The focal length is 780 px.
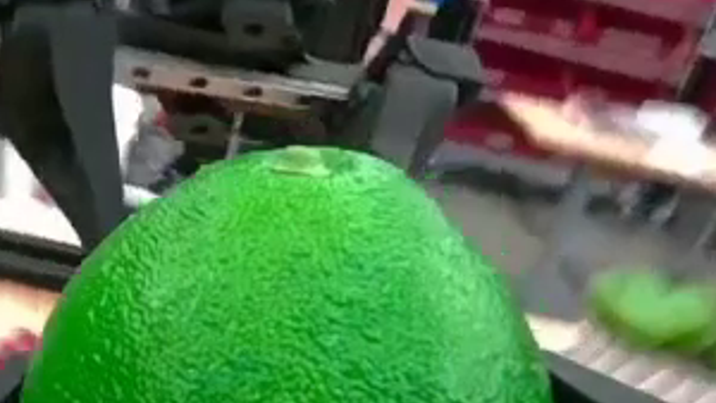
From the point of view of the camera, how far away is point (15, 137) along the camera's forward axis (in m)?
0.23

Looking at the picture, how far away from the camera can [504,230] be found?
393.2 centimetres

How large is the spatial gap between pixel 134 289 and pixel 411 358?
0.03m

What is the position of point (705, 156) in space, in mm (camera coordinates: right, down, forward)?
(1104, -140, 2805)

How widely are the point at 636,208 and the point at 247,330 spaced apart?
454.1cm

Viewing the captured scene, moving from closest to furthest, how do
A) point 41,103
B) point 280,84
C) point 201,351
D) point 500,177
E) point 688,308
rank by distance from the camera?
point 201,351 → point 41,103 → point 280,84 → point 688,308 → point 500,177

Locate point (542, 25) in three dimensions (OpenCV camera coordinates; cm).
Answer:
(90.6, -89.4, 427.1)

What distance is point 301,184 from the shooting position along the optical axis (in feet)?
0.29

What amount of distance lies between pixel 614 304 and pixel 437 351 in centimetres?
56.3

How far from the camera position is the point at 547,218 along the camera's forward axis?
4217 mm

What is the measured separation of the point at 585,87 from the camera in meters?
4.33

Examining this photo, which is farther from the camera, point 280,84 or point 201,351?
point 280,84

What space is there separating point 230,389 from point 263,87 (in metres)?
0.20

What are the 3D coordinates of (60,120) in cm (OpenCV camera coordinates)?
(-8.4, -2.3, 20.9)

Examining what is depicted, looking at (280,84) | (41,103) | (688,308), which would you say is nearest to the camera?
(41,103)

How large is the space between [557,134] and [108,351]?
2.67 metres

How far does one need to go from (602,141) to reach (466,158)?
1.75 metres

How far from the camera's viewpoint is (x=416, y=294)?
8.3 cm

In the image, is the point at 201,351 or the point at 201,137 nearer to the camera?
the point at 201,351

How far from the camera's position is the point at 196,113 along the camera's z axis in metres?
0.27

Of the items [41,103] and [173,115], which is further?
[173,115]

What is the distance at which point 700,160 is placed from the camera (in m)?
2.73

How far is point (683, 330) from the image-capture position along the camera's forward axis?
59.9 centimetres
